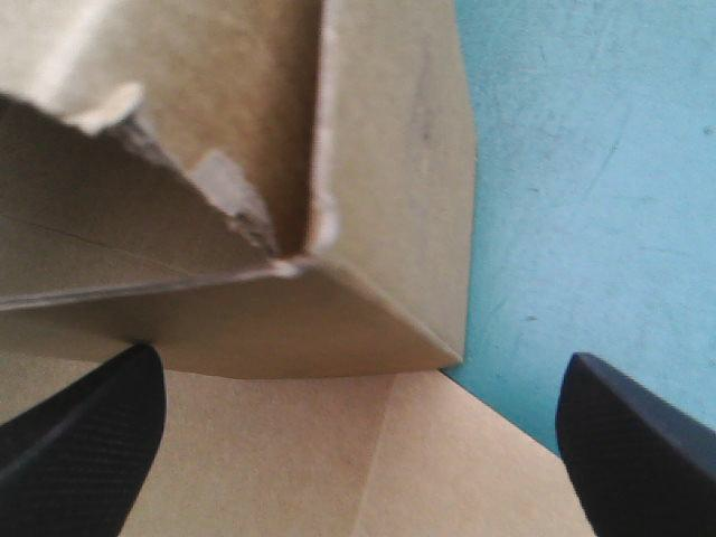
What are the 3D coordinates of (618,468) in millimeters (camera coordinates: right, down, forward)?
(46, 40, 98)

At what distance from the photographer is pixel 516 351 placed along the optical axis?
0.745 feet

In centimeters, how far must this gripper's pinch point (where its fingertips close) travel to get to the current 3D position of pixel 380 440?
11.7

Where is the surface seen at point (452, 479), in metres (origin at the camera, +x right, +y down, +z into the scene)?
(0.038, 0.093, 0.218)

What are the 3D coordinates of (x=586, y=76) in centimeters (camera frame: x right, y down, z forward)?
(10.3, -7.5, 25.1)

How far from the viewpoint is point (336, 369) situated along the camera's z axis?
0.209 m

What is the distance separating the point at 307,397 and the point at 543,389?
0.098 meters

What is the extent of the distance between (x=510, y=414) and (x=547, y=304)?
4.7 cm

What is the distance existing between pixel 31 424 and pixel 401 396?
0.165 m

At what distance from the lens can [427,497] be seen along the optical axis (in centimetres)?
21.8

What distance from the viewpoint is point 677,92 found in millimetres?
239

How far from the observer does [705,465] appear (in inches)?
3.05

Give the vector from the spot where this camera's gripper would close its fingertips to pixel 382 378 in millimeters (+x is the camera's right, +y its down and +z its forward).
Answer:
(9, 26, 113)

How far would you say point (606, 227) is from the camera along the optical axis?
0.762 ft

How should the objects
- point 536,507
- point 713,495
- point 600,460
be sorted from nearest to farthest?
point 713,495 → point 600,460 → point 536,507

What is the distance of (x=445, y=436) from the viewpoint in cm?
22.3

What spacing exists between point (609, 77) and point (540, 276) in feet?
0.314

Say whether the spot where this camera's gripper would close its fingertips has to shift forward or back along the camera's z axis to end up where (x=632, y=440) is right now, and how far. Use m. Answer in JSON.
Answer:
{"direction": "back", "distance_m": 0.029}

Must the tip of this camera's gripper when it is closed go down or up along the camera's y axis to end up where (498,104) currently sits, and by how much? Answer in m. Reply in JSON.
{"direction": "up", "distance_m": 0.096}

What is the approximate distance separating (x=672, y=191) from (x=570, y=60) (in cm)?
7.4

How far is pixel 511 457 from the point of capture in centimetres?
21.6

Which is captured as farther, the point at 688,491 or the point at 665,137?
the point at 665,137

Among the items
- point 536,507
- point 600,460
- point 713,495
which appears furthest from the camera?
point 536,507

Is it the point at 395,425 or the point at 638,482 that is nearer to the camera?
the point at 638,482

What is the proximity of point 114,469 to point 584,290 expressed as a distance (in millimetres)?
188

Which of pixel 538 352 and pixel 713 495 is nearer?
pixel 713 495

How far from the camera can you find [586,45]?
0.254 metres
